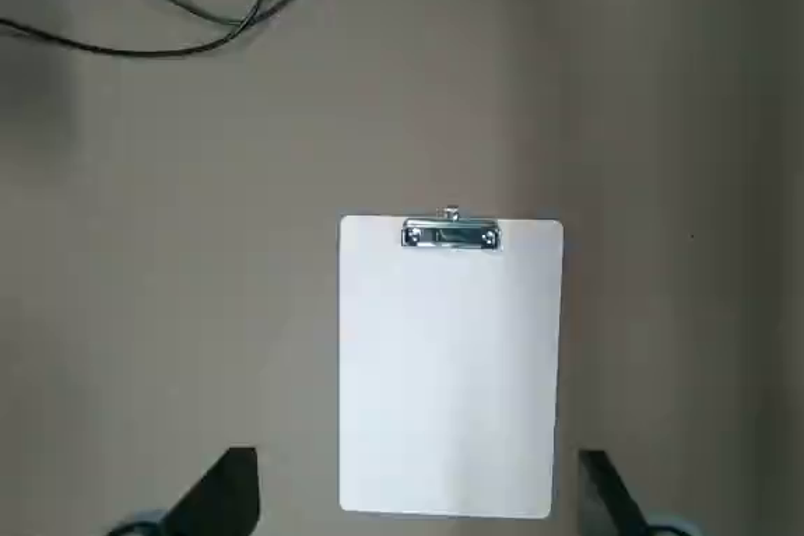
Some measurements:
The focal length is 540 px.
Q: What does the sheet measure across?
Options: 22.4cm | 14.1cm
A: 22.4cm
